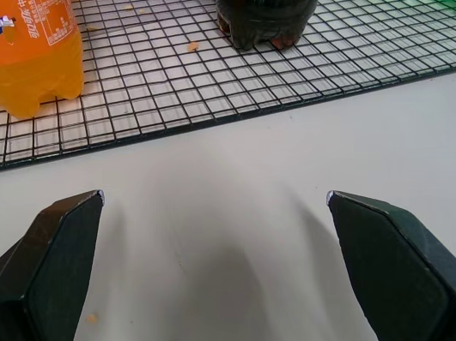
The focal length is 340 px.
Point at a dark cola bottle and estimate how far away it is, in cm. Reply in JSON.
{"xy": [262, 14], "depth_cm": 19.4}
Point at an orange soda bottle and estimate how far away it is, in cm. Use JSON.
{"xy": [8, 39], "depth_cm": 14.6}
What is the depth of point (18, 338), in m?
0.062
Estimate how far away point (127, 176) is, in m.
0.158
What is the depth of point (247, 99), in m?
0.193
